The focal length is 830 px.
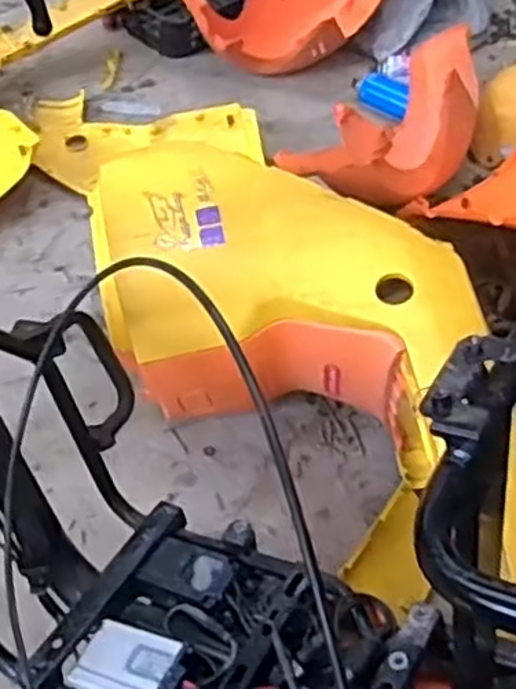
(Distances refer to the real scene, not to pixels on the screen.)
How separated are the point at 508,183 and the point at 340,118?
1.169 ft

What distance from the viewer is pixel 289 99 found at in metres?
1.66

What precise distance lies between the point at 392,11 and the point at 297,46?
215mm

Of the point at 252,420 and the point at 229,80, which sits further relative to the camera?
the point at 229,80

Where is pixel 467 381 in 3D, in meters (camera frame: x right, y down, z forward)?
(0.100, 0.018, 0.406)

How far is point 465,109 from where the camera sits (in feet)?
4.43

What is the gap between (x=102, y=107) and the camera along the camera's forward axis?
1.58 metres

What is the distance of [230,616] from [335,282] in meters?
0.39

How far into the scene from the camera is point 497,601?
0.33 meters

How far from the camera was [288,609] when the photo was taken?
28.70 inches

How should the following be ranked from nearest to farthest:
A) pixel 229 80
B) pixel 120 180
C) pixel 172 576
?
pixel 172 576 → pixel 120 180 → pixel 229 80

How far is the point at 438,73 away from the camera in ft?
4.90

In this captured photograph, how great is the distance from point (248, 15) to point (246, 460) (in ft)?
3.33

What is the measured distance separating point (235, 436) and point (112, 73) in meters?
0.87

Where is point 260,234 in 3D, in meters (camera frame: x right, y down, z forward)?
(0.001, -0.129, 0.972)

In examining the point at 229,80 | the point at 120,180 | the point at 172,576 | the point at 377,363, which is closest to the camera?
the point at 172,576

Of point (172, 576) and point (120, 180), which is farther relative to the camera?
point (120, 180)

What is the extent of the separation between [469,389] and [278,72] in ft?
4.56

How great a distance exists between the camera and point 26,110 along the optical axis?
1.54m

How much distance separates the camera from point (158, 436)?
44.83 inches

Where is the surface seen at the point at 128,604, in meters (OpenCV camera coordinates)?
(-0.131, 0.259, 0.818)

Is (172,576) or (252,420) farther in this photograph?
(252,420)

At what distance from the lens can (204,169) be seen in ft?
3.40
